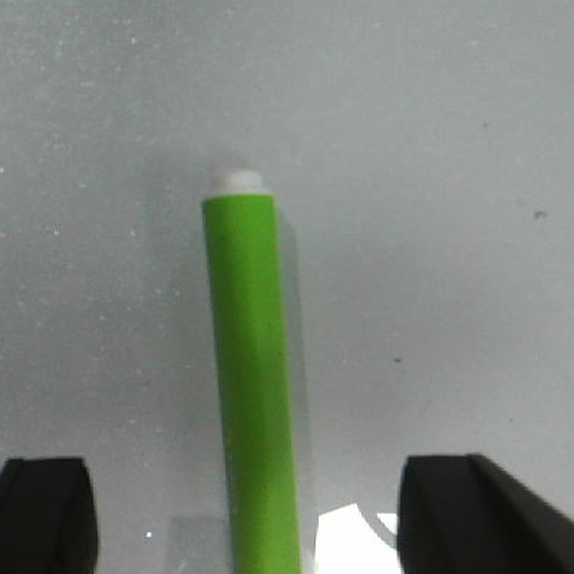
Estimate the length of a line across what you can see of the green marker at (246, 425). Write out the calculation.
Real size ~ 1.5 cm
Opposite edges: (223, 428), (289, 422)
Size in pixels = sqrt((289 - 223)**2 + (428 - 422)**2) = 66 px
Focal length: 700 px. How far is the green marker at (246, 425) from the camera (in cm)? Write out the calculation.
Depth = focal length * real size / size in pixels = 700 * 1.5 / 66 = 15.9 cm
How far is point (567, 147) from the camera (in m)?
0.158
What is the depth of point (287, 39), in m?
0.160
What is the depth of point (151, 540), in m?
0.168
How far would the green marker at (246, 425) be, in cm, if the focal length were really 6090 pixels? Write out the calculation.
Depth = focal length * real size / size in pixels = 6090 * 1.5 / 66 = 138.4 cm
